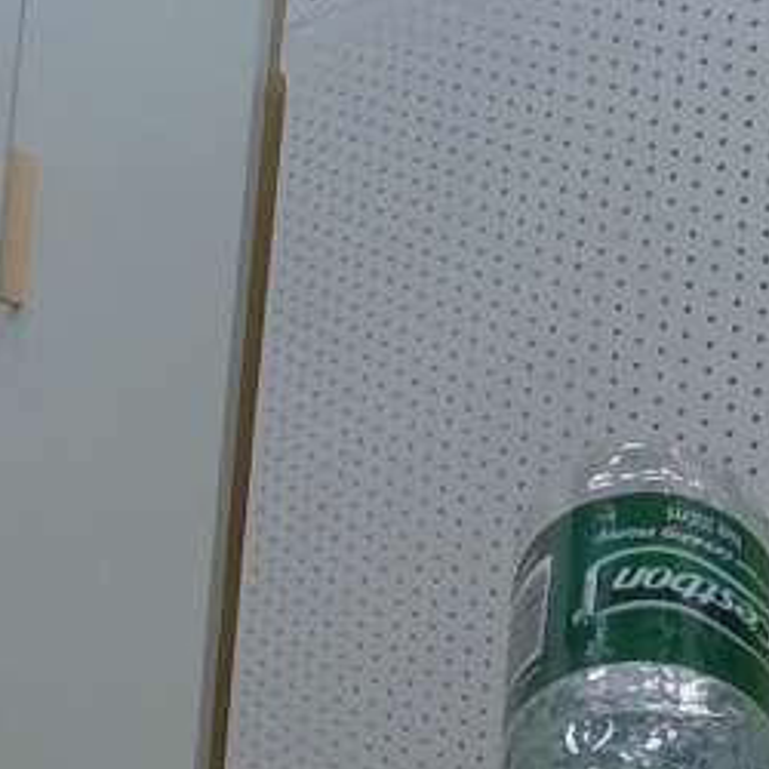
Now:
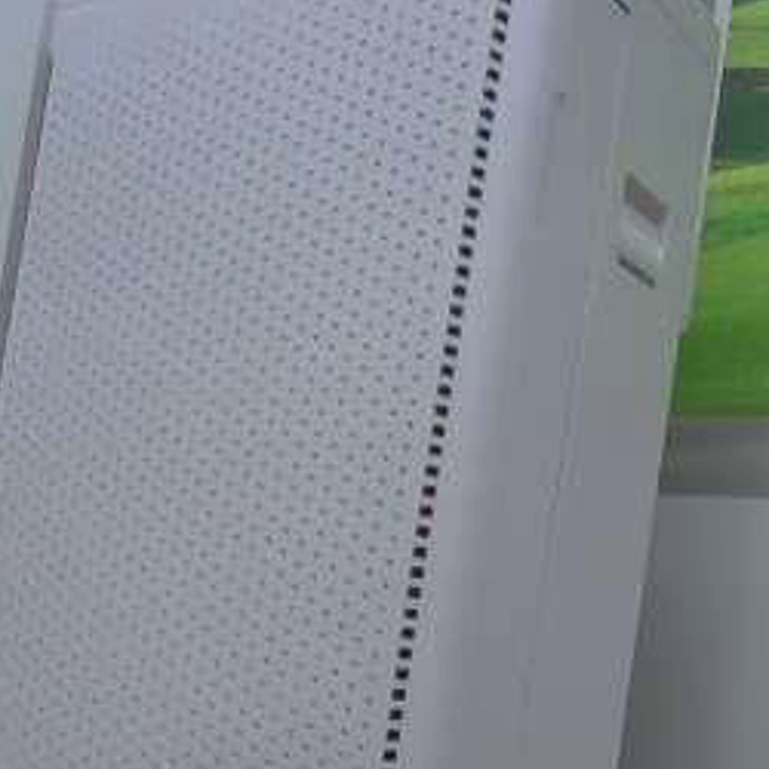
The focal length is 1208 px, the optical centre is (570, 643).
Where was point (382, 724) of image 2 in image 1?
out of view
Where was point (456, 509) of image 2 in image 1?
out of view
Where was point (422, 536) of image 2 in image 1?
out of view
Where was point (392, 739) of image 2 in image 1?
out of view
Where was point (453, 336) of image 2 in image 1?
out of view
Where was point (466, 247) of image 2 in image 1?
out of view
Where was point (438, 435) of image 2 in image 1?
out of view
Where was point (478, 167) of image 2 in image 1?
out of view
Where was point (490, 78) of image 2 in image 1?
out of view
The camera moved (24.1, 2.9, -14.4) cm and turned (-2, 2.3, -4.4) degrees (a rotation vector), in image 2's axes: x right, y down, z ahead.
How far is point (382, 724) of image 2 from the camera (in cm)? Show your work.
In image 1: out of view, so can't triangulate
Depth ~ 81.9 cm
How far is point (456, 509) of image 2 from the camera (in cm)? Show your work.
In image 1: out of view, so can't triangulate
Depth ~ 81.8 cm
